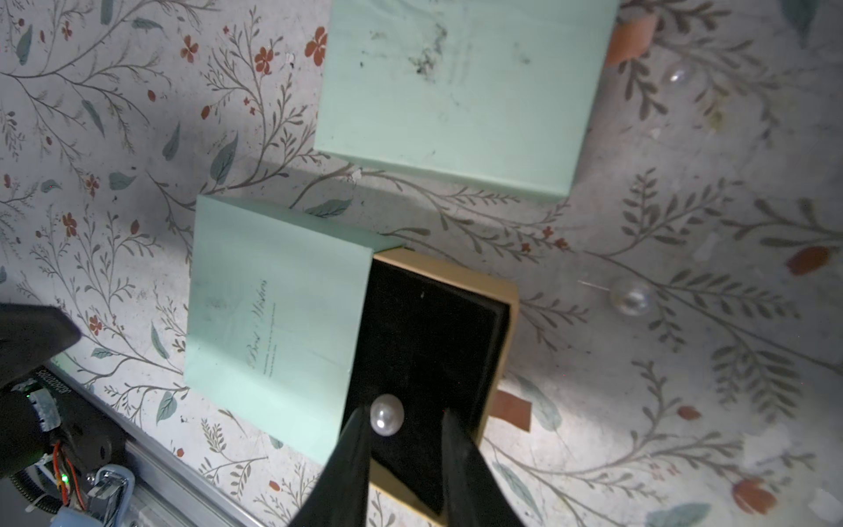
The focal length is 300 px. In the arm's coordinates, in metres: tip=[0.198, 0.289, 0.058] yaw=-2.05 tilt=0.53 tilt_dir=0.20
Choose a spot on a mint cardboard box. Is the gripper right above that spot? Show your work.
Mint cardboard box: at (329, 319)
Going straight down, the gripper lands at: (424, 403)
Error right in the image ≈ -0.039 m
Error up in the image ≈ 0.026 m
Image right, in the arm's axes = (cos(yaw), sin(yaw)) = (cos(-2.05), sin(-2.05)) = (-0.461, -0.887)
Image up, in the arm's axes = (-sin(yaw), cos(yaw)) = (0.887, -0.461)
Move = error right * image right + error up * image up = -0.039 * (-0.461, -0.887) + 0.026 * (0.887, -0.461) = (0.041, 0.023) m
New position = tip + move = (0.198, 0.289) + (0.041, 0.023) = (0.239, 0.312) m
Length of the move = sqrt(0.041^2 + 0.023^2) = 0.047 m
Lined up (within 0.02 m)? 0.047 >= 0.02, so no
